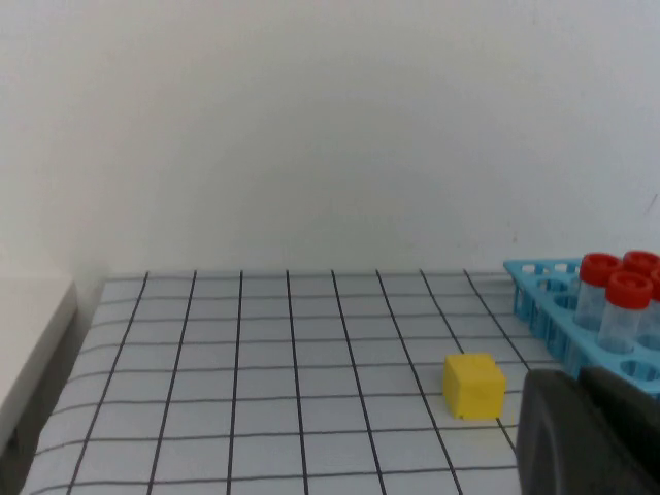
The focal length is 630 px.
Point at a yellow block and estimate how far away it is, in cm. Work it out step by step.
Location: (472, 381)
Edges: (474, 354), (474, 419)
Size in the image = 419 - 354 = 65 px
Actual size ≈ 5.1 cm
Depth = focal length * actual size / size in the image = 630 * 5.1 / 65 = 49.4 cm
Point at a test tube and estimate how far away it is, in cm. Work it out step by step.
Location: (599, 265)
Edges: (579, 324), (606, 253)
Size in the image = sqrt((606 - 579)^2 + (324 - 253)^2) = 76 px
Actual size ≈ 6.6 cm
Depth = focal length * actual size / size in the image = 630 * 6.6 / 76 = 54.7 cm
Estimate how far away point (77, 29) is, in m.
0.613
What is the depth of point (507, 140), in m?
0.696
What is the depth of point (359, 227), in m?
0.728
